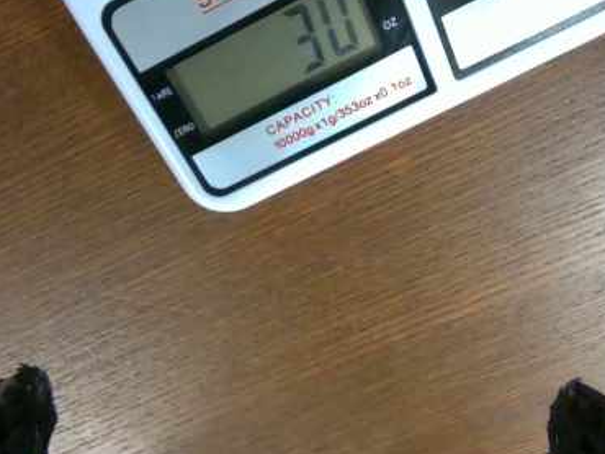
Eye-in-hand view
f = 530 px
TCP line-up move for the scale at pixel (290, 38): left 5 millimeters / up 54 millimeters
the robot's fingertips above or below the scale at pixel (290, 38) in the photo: below
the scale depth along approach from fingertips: 69 millimeters
